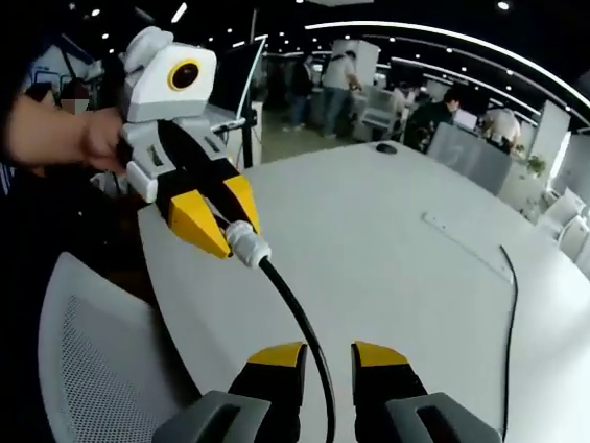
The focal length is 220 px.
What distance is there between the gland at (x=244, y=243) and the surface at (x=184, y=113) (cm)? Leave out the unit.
13.0
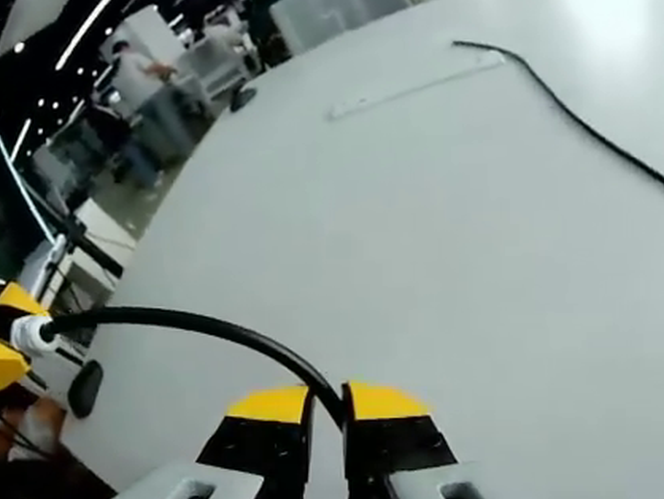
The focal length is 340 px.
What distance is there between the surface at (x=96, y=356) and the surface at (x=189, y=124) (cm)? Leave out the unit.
345.1
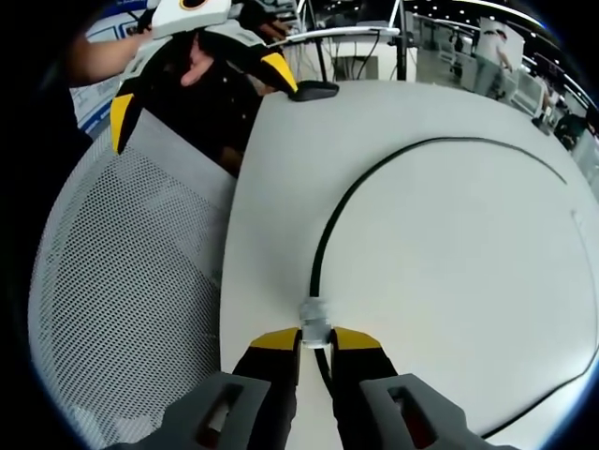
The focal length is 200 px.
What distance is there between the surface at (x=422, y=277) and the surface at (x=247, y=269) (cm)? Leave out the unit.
14.3
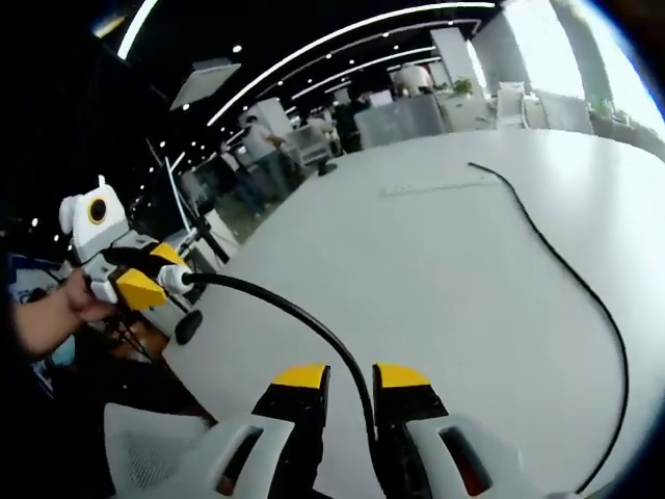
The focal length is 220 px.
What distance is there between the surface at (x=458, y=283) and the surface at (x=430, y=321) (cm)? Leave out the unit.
6.8
